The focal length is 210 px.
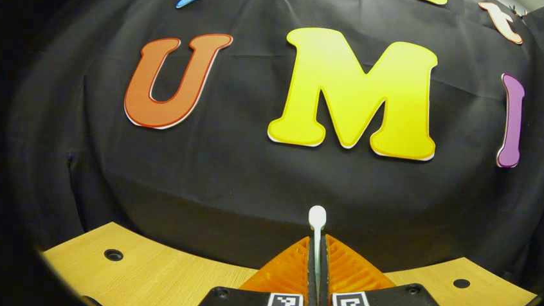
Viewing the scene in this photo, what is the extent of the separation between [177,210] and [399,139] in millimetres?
457

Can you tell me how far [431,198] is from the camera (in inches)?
11.98

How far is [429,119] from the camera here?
0.306 metres

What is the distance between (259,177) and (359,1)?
526 millimetres

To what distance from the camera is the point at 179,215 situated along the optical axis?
374 millimetres

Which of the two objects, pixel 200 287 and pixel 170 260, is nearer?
pixel 200 287

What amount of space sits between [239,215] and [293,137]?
0.186 meters

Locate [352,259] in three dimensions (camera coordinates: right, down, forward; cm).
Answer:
(4.3, 7.1, 9.8)

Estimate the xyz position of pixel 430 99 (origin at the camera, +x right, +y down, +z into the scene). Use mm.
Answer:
(306, -123, 304)

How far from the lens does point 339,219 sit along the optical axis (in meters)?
0.330

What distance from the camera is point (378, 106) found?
32.6 centimetres

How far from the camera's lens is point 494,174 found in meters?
0.269

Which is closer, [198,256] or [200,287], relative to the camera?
[200,287]

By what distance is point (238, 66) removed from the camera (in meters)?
0.395

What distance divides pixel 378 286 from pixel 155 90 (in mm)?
541

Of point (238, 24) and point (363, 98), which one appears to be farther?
point (238, 24)

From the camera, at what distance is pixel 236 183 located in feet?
1.188

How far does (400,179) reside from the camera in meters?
0.315

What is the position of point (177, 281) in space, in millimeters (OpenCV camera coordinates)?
(-202, 271, 291)

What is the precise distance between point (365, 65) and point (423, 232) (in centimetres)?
41.1

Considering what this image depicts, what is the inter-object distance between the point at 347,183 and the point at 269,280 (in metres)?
0.280
